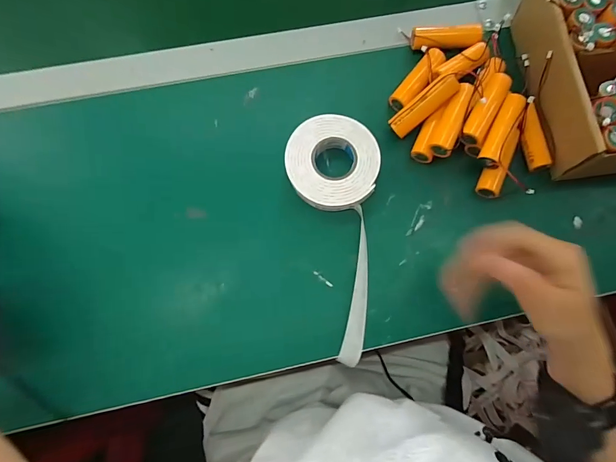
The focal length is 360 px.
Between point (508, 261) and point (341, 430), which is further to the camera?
point (341, 430)

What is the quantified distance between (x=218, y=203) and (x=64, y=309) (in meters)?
0.179

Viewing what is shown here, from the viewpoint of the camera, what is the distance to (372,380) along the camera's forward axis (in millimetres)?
435

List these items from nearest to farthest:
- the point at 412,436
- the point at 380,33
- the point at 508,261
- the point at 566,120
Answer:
the point at 508,261, the point at 412,436, the point at 566,120, the point at 380,33

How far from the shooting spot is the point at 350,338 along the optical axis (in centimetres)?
32.0

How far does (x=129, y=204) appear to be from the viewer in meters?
0.419

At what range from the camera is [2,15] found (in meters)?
0.887

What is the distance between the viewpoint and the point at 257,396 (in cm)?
48.9

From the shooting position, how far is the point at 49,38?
3.099 feet

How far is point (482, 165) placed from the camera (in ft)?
1.110

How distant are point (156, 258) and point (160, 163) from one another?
4.18 inches

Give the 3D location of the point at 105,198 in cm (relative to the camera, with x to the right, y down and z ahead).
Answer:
(-21.3, -3.5, 41.1)

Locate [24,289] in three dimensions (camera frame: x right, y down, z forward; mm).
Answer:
(-258, 54, 364)

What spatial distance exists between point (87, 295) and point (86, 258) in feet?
0.126

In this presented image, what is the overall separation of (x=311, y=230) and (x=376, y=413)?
20.5 centimetres

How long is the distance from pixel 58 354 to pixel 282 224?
0.799ft

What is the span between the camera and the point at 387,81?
38.5cm

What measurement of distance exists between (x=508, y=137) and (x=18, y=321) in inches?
18.64

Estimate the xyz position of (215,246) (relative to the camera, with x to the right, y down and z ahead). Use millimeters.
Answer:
(-105, 18, 436)

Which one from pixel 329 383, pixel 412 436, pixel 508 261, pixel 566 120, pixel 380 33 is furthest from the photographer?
pixel 329 383

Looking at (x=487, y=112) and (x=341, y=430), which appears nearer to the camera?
(x=341, y=430)

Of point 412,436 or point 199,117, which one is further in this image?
point 199,117

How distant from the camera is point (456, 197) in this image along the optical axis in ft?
1.132
